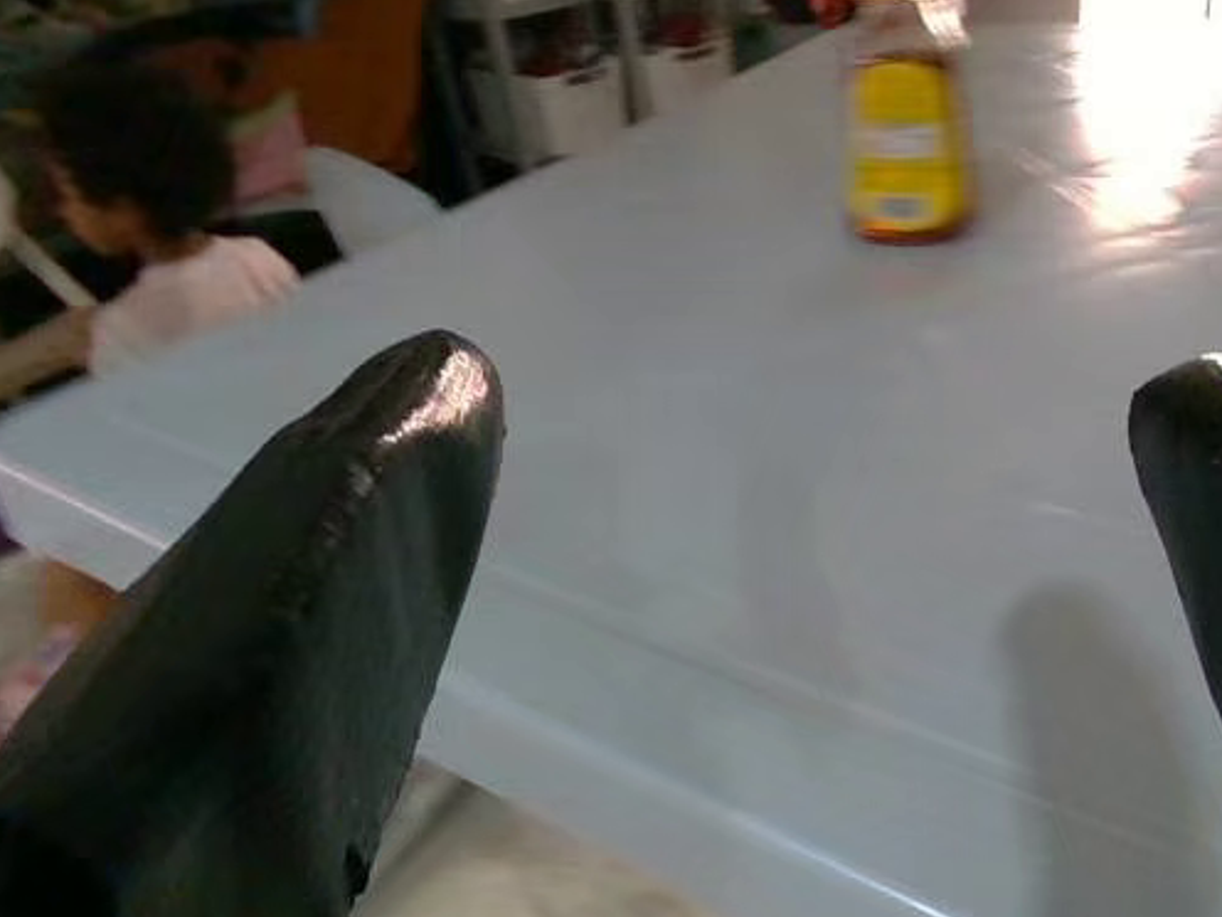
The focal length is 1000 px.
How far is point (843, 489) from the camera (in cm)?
28.3
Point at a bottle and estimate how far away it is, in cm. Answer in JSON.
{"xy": [910, 195], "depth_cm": 44.2}
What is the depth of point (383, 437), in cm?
7.7
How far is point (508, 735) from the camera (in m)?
0.234
